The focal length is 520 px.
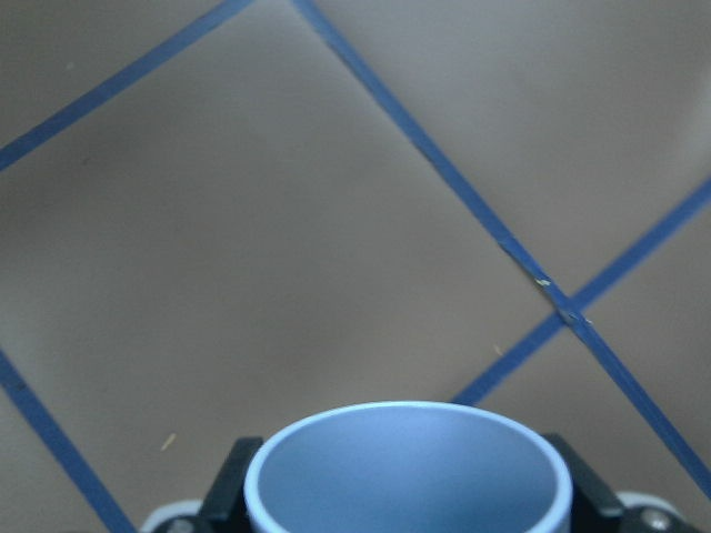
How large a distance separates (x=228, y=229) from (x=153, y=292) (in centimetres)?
4.9

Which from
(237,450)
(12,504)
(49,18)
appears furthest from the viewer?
(49,18)

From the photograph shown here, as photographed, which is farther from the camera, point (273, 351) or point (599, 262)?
point (599, 262)

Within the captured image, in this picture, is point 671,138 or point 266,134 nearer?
point 266,134

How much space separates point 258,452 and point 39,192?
199mm

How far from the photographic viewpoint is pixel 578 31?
30.4 centimetres

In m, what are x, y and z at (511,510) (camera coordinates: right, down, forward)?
(0.046, 0.073, 0.154)

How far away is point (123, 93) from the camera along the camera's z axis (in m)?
0.275

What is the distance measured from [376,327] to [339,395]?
3.9cm

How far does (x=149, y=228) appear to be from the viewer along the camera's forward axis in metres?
0.265

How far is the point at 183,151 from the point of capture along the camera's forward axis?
273mm

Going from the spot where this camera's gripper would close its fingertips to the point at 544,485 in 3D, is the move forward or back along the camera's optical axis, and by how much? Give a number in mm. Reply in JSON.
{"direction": "back", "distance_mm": 20}

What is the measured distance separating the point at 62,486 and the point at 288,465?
147 millimetres

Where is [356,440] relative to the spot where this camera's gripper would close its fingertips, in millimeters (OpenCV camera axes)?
(-12, 1, 15)

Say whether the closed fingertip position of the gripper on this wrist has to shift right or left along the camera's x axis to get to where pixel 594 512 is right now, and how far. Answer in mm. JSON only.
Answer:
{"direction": "right", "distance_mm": 40}

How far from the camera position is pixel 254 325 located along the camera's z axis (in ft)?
0.860

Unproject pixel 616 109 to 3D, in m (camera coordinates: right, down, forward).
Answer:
(0.151, -0.093, 0.299)

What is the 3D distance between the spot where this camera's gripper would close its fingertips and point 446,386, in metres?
0.111

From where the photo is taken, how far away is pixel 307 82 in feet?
0.934

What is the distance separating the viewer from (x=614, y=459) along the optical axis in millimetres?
268

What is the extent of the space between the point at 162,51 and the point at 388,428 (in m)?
0.232

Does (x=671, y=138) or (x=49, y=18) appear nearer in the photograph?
(x=49, y=18)

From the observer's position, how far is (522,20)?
0.991 ft

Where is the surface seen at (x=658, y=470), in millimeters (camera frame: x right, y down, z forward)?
(158, 106, 269)

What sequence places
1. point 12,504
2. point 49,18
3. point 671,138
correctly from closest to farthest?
point 12,504 → point 49,18 → point 671,138

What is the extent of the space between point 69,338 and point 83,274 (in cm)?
3.2

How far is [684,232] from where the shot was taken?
0.955 ft
